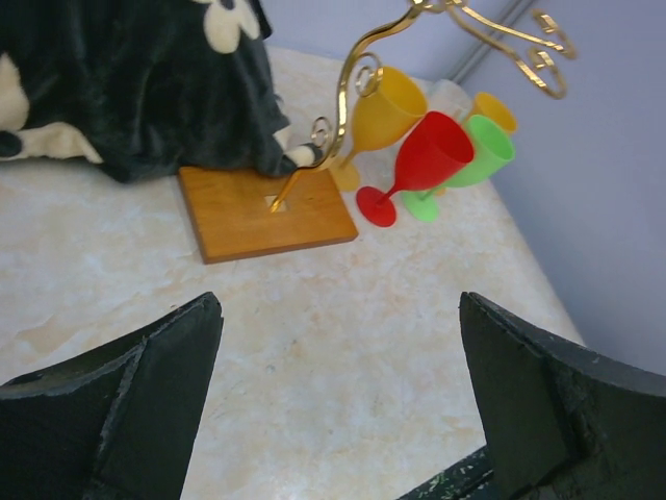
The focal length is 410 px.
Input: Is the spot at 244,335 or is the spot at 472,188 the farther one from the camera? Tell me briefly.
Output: It's the spot at 472,188.
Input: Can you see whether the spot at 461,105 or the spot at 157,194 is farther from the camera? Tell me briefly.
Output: The spot at 461,105 is more distant.
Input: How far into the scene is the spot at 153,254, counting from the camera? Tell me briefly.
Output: It's about 42.1 centimeters away.
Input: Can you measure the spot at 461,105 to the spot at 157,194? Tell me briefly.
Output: Close to 40.5 centimeters.
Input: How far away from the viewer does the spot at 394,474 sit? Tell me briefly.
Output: That's 43.2 centimeters.
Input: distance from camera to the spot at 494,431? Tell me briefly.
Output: Depth: 11.5 centimeters.
